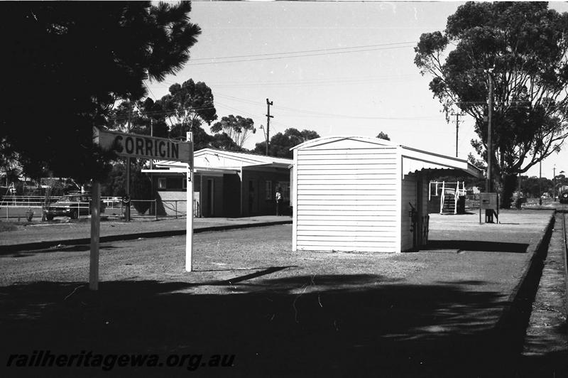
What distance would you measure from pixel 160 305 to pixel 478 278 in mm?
5610

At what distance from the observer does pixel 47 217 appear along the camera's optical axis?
3172 centimetres

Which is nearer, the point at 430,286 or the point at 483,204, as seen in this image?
the point at 430,286

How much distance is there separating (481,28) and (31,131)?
47.0m

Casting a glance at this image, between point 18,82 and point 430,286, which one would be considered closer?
point 18,82

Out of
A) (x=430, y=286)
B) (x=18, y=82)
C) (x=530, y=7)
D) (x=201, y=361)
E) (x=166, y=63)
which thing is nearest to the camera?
(x=201, y=361)

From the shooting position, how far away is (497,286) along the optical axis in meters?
10.1

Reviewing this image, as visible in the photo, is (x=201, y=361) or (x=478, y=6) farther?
(x=478, y=6)

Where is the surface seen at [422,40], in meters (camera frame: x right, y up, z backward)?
(11.27, 12.02, -52.94)

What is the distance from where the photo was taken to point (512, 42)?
5012 centimetres

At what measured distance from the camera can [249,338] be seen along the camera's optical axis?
6.47 metres

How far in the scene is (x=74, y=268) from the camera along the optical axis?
40.1ft

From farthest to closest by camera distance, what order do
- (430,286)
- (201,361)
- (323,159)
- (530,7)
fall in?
(530,7) → (323,159) → (430,286) → (201,361)

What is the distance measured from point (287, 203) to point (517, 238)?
791 inches

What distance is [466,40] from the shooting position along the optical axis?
50531mm

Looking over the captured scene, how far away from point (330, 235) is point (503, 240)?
7.36 m

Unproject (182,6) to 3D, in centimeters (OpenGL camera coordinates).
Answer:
(-129, 233, -832)

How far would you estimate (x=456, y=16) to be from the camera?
51.0 metres

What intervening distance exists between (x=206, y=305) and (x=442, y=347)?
323 cm

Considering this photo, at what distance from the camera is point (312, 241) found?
52.0 feet

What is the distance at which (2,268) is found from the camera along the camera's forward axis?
12281 mm

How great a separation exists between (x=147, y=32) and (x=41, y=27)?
4.42 feet

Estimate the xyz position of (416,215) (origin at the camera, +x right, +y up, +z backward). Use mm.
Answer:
(3428, -689, -16875)
